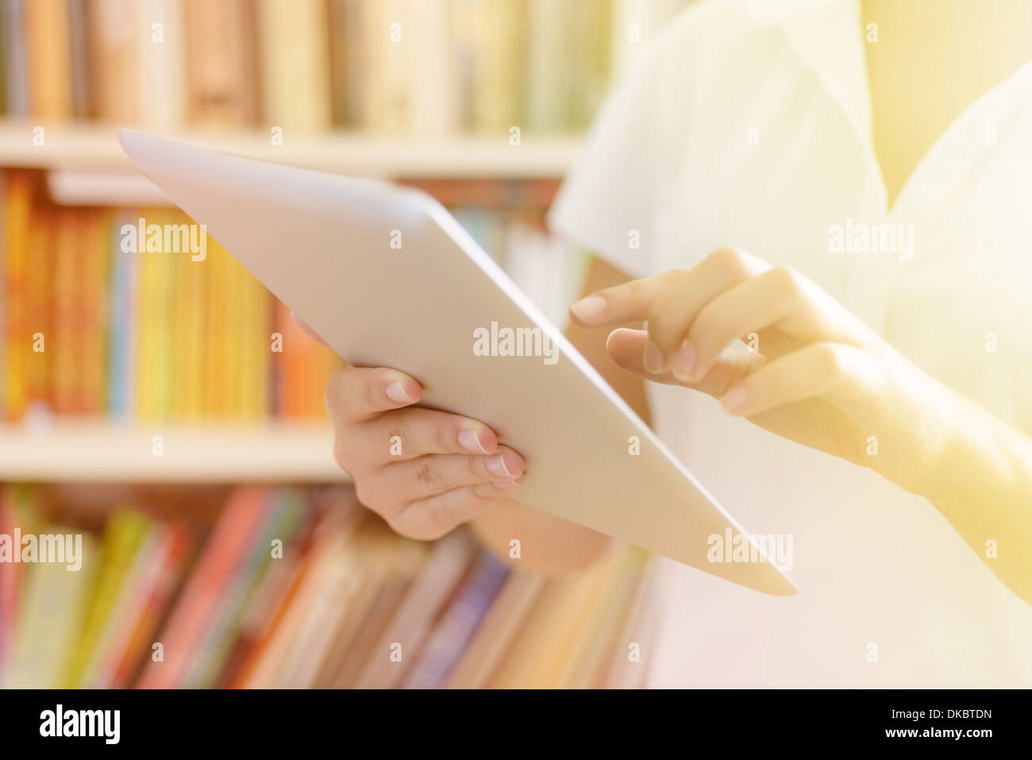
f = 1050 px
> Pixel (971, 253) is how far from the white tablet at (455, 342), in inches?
Somewhere around 9.0 in.
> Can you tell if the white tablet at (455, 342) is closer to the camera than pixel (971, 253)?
yes
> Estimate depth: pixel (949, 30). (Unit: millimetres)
About 463 mm from the camera.
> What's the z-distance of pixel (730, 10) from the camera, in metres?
The depth is 0.513 m.
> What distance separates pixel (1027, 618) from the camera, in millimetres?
Around 449 mm.
